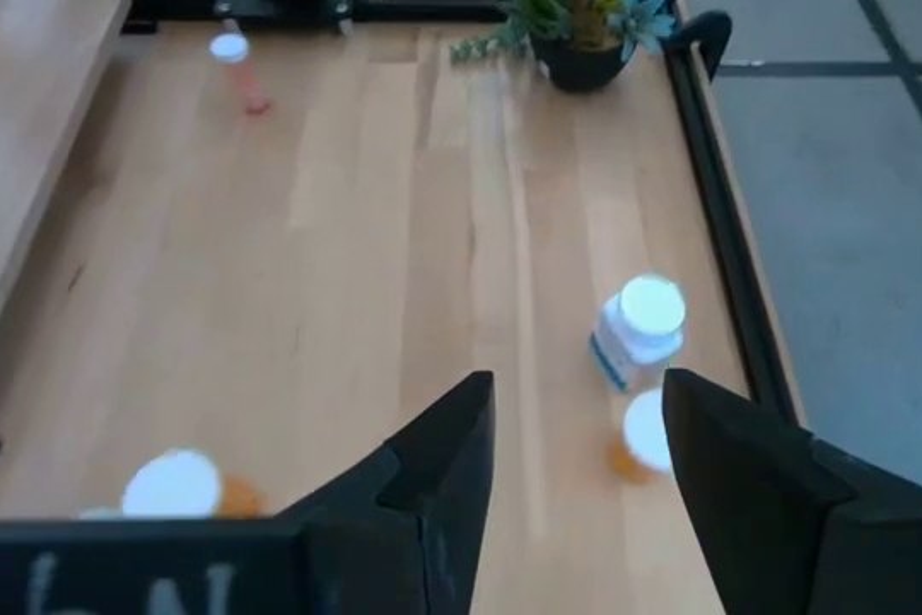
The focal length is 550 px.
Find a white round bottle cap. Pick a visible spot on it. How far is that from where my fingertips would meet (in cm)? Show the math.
Where the fingertips would meet: at (584, 398), depth ≈ 10.9 cm
White round bottle cap: at (175, 489), depth ≈ 27.8 cm
Ahead = object depth - fingertip depth = 27.8 - 10.9 = 16.9 cm
Right of the fingertips ≈ -19.2 cm
Down from the fingertips ≈ 7.6 cm
Distance = √(ahead² + right² + down²) = √(16.9² + (-19.2)² + 7.6²) = 26.7 cm
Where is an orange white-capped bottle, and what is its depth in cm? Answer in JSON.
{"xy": [231, 43], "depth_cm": 43.6}
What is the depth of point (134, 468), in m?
0.34
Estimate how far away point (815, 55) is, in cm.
191.9
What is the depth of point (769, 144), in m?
1.69
